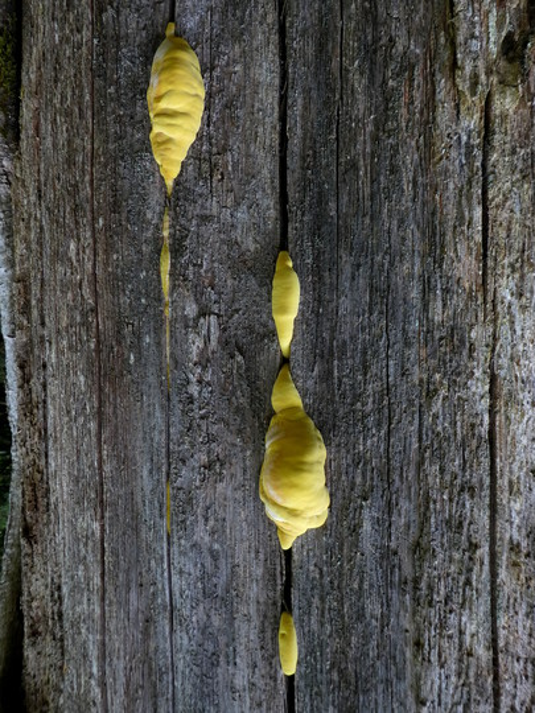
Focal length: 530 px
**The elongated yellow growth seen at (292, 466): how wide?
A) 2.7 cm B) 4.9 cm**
A

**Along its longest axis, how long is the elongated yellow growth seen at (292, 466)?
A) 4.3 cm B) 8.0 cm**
B

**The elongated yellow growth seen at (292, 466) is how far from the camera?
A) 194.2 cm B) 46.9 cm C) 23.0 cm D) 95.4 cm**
C

